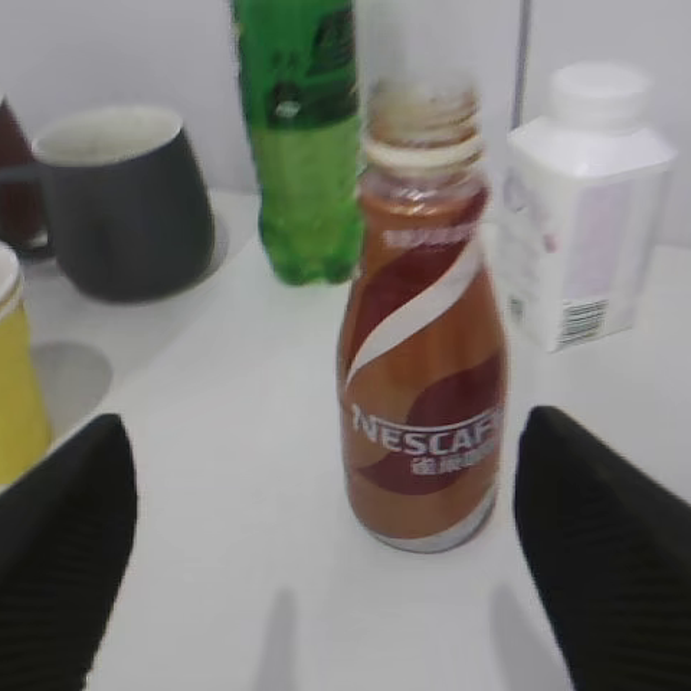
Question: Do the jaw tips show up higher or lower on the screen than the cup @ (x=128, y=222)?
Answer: In the picture, the jaw tips appear lower than the cup @ (x=128, y=222).

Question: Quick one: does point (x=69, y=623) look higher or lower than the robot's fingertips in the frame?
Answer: In the frame, point (x=69, y=623) appears lower than the robot's fingertips.

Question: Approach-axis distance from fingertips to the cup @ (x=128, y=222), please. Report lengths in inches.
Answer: Roughly 12.0 in.

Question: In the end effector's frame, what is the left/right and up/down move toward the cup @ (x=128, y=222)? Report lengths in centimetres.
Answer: The gripper should go 11.2 cm to the left and 4.7 cm down.

